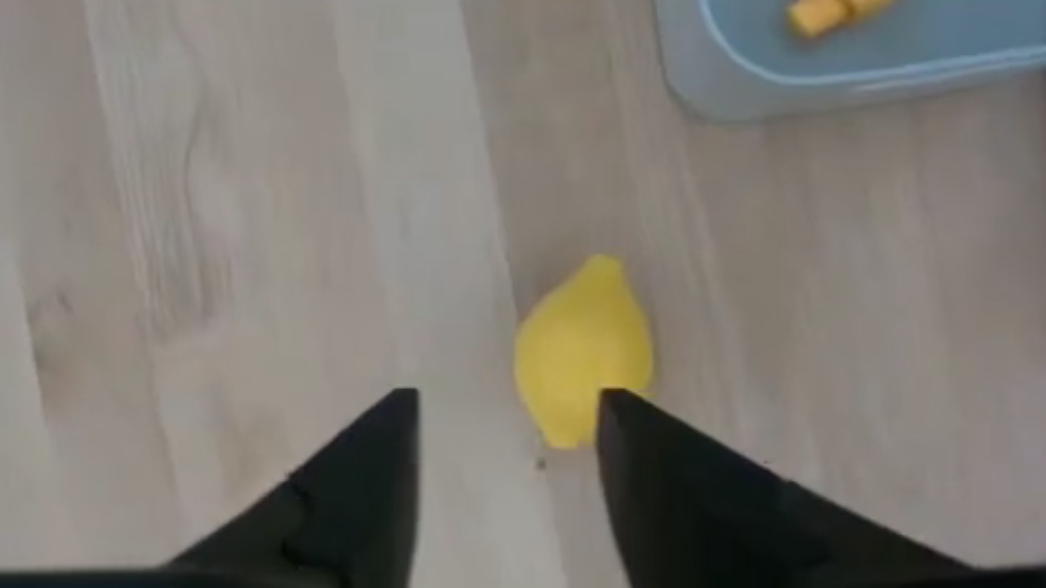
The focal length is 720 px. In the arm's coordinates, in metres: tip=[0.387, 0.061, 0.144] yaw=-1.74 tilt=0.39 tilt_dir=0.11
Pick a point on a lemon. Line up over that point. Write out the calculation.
Lemon: pixel (580, 349)
Spot straight below the gripper: (526, 376)
Gap right in the image: about 0.017 m
Gap up in the image: about 0.008 m
Image right, in the arm's axes = (cos(yaw), sin(yaw)) = (cos(-1.74), sin(-1.74)) = (-0.168, -0.986)
Image up, in the arm's axes = (-sin(yaw), cos(yaw)) = (0.986, -0.168)
Move = gap right * image right + gap up * image up = 0.017 * (-0.168, -0.986) + 0.008 * (0.986, -0.168) = (0.005, -0.018) m
Goal = tip + move = (0.387, 0.061) + (0.005, -0.018) = (0.392, 0.043) m
Length of the move = sqrt(0.005^2 + (-0.018)^2) = 0.019 m
Lined up before the move (within 0.02 m)? 0.019 < 0.02, so yes
